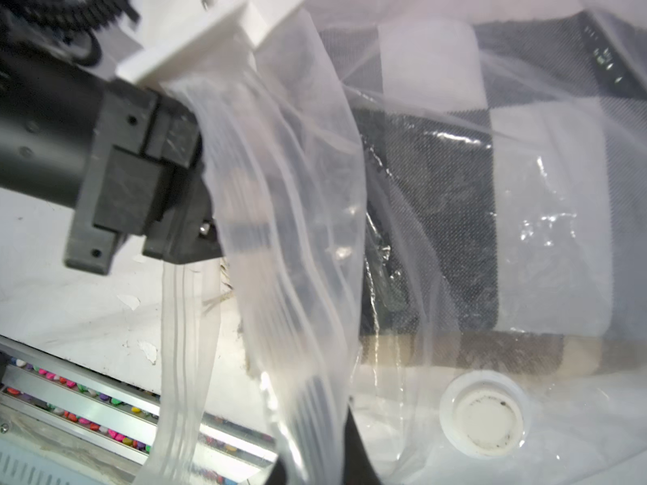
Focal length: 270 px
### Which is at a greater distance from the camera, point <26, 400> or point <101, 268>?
point <26, 400>

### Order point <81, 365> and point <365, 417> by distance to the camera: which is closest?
point <365, 417>

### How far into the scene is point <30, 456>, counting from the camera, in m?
0.305 m

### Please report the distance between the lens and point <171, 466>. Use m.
0.288 m

